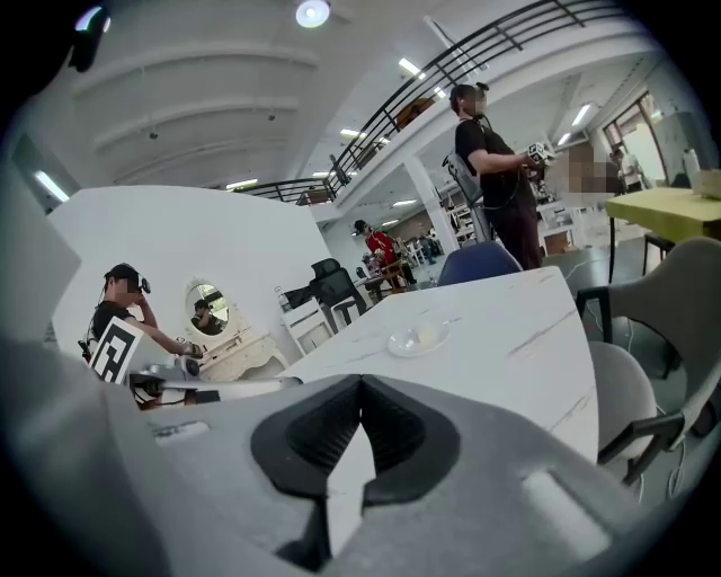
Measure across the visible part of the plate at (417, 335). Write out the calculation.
Physical size: about 15.2 cm
Opposite edges: (388, 351), (449, 326)
Size in pixels = sqrt((449 - 388)^2 + (351 - 326)^2) = 66 px
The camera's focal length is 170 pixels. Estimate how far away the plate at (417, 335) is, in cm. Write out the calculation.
Distance from the camera = focal length * physical size / size in pixels = 170 * 15.2 / 66 = 39.2 cm
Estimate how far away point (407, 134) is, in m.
2.21
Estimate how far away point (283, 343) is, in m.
1.75
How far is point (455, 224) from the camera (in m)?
2.85
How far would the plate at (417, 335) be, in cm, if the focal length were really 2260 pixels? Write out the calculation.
Distance from the camera = focal length * physical size / size in pixels = 2260 * 15.2 / 66 = 520.5 cm
